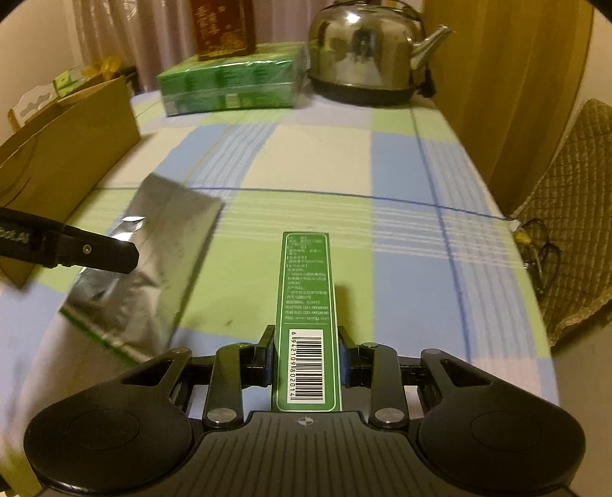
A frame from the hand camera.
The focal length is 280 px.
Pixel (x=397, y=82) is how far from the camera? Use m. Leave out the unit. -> 0.441
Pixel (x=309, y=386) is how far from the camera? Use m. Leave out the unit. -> 0.106
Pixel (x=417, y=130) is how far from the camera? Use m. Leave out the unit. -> 0.416
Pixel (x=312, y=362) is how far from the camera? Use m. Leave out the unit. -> 0.113
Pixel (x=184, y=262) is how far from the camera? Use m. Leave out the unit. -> 0.221
